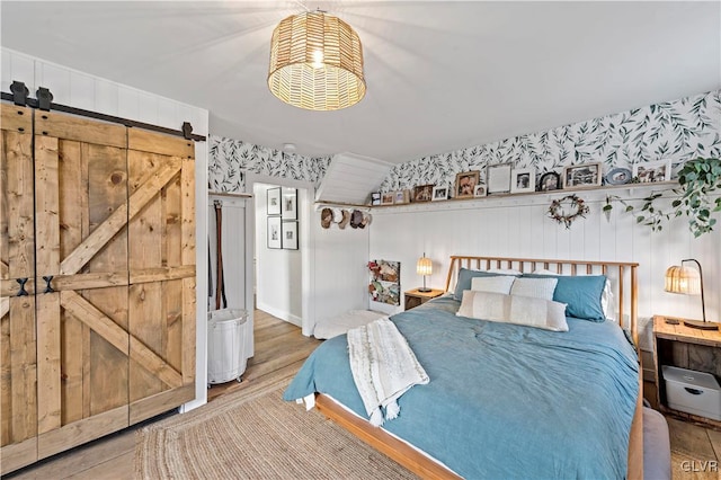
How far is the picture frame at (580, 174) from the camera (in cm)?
295.5
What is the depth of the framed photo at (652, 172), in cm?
260.2
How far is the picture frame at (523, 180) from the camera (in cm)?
333.0
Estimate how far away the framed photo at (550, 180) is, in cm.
314.8
